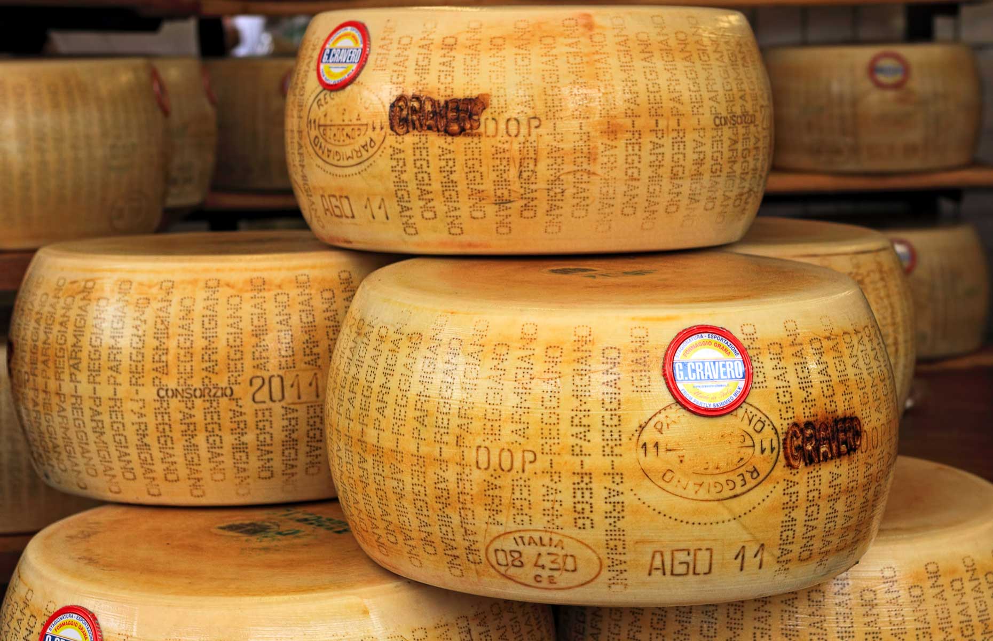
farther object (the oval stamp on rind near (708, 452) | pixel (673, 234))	pixel (673, 234)
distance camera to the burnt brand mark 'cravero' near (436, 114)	5.6 ft
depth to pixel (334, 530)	6.0 ft
